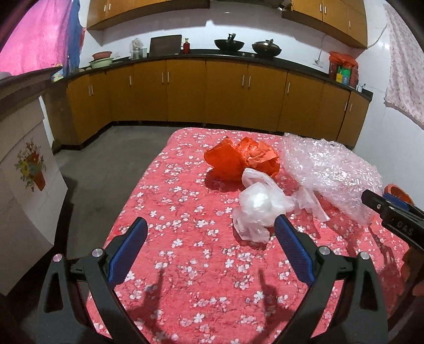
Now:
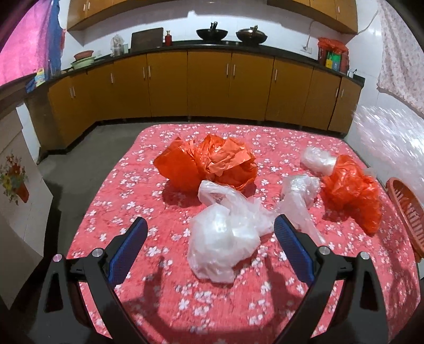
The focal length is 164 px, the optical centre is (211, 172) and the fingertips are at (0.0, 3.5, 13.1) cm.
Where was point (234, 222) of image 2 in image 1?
[270, 195]
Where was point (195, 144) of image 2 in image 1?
[235, 143]
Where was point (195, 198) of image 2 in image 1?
[233, 185]
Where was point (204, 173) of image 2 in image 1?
[243, 165]
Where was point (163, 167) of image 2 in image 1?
[212, 158]
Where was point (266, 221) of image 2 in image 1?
[287, 203]
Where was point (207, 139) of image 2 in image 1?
[245, 140]
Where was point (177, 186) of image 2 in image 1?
[218, 176]
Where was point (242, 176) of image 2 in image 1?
[269, 170]
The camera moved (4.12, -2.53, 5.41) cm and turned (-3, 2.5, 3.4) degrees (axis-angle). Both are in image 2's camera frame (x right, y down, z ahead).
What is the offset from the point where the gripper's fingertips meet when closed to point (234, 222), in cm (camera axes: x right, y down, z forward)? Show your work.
In image 1: (270, 195)
Lens distortion: small
With the camera's turn undone = (270, 195) rotated by (3, -2.5, -3.4) degrees = (263, 183)
Parallax in y = 183 - 222 = -39 px
Pixels from centre = 183 - 172 = 11 px
Depth = (focal length * move down - pixels from centre * move ahead) / parallax = (164 * (-2.53) - 11 * 5.41) / (-39) = (-414.92 - 59.51) / (-39) = -474.43 / (-39) = 12.2 cm
Right of the camera ~ 1.7 cm
Down from the camera ~ 3.9 cm
From the fingertips = (right, down, depth) - fingertips = (1.7, 3.9, 12.2) - (0.0, 3.5, 13.1) = (1.7, 0.4, -0.9) cm
Would the fingertips close on that exact spot? yes
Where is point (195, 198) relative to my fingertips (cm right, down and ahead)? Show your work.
In image 1: (233, 185)
Lens distortion: small
With the camera's turn undone = (233, 185) rotated by (3, -2.5, -3.4) degrees = (226, 175)
Parallax in x = 226 - 195 = 31 px
Pixels from centre = 226 - 211 = 15 px
Depth = (focal length * move right - pixels from centre * move ahead) / parallax = (164 * 4.12 - 15 * 5.41) / 31 = (675.68 - 81.15) / 31 = 594.53 / 31 = 19.2 cm
Right of the camera = (x - centre x) * depth / focal length = (195 - 211) * 19.2 / 164 = -1.9 cm
Down from the camera = (y - centre y) * depth / focal length = (198 - 172) * 19.2 / 164 = 3.0 cm
From the fingertips = (right, down, depth) - fingertips = (-1.9, 3.0, 19.2) - (0.0, 3.5, 13.1) = (-1.9, -0.5, 6.1) cm
Would the fingertips close on that exact spot? no
